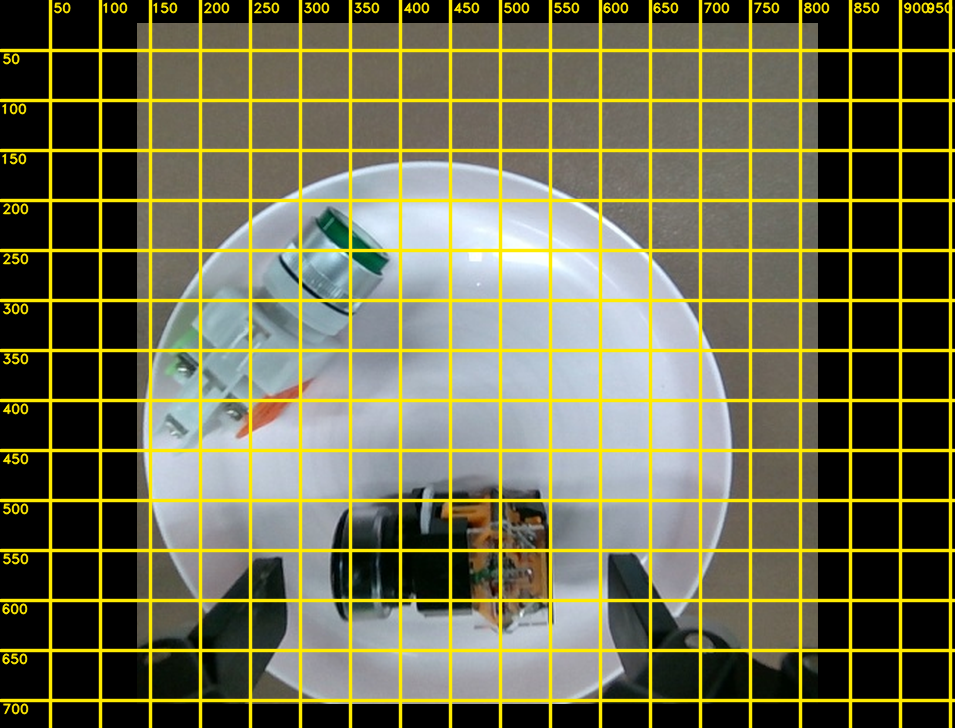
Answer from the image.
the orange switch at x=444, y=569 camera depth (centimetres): 16.7
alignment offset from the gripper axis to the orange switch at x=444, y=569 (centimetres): left: 0.1, down: 0.3
